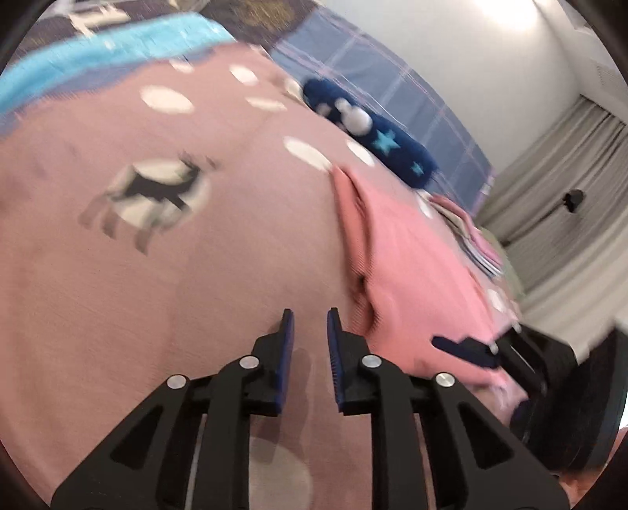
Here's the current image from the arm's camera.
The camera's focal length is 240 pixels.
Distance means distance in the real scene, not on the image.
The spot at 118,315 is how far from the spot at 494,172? 190.0 cm
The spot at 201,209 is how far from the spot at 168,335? 8.4 cm
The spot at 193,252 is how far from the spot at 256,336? 5.8 cm
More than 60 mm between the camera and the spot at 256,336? yes
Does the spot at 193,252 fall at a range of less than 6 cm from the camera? no
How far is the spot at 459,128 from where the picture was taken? 108.1 cm
